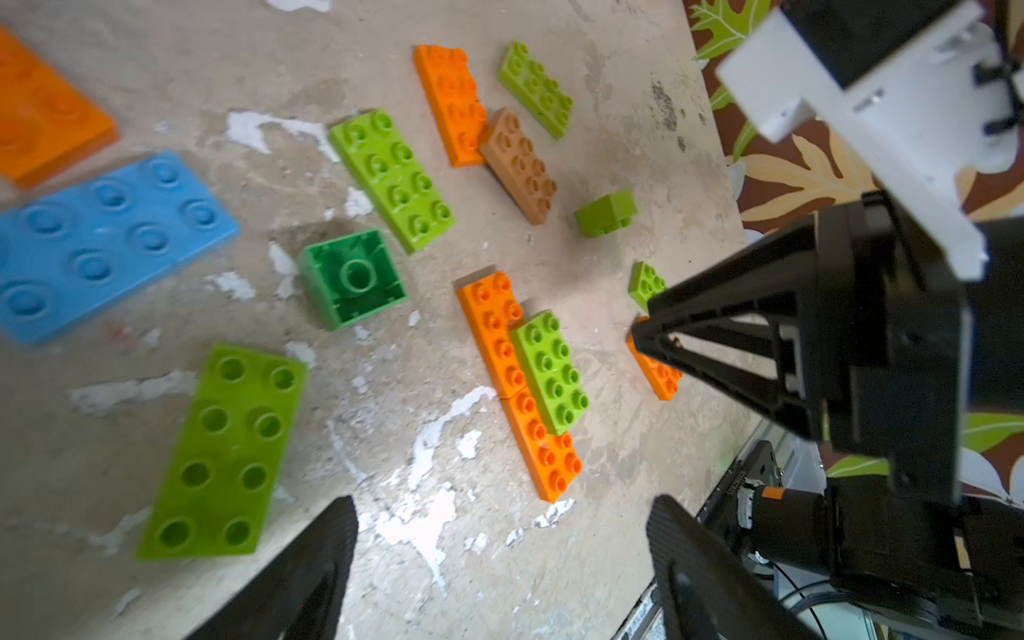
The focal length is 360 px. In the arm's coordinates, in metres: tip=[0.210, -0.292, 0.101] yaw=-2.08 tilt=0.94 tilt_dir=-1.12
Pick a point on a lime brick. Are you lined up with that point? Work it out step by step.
Lime brick: at (232, 443)
Where the gripper would land if lowered straight down: (386, 476)
Offset right in the picture ≈ -0.060 m
Offset up in the picture ≈ 0.017 m
Picture right, in the arm's axes = (cos(yaw), sin(yaw)) = (cos(-2.08), sin(-2.08)) = (-0.487, -0.873)
Picture up, in the arm's axes = (-sin(yaw), cos(yaw)) = (0.873, -0.487)
Move = offset right · picture right + offset up · picture up = -0.060 · (-0.487, -0.873) + 0.017 · (0.873, -0.487) = (0.044, 0.044) m
Goal = tip + move = (0.210, -0.292) + (0.044, 0.044) = (0.254, -0.248) m
Distance to move = √(0.044² + 0.044²) = 0.062 m
Lined up (within 0.02 m)? 0.062 ≥ 0.02, so no
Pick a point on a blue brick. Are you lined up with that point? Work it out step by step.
Blue brick: at (104, 236)
Where the gripper would land if lowered straight down: (386, 476)
Offset right in the picture ≈ -0.101 m
Offset up in the picture ≈ 0.076 m
Picture right, in the arm's axes = (cos(yaw), sin(yaw)) = (cos(-2.08), sin(-2.08)) = (-0.487, -0.873)
Picture up, in the arm's axes = (-sin(yaw), cos(yaw)) = (0.873, -0.487)
Move = offset right · picture right + offset up · picture up = -0.101 · (-0.487, -0.873) + 0.076 · (0.873, -0.487) = (0.116, 0.051) m
Goal = tip + move = (0.210, -0.292) + (0.116, 0.051) = (0.326, -0.241) m
Distance to move = √(0.116² + 0.051²) = 0.127 m
Lined up (within 0.02 m)? 0.127 ≥ 0.02, so no
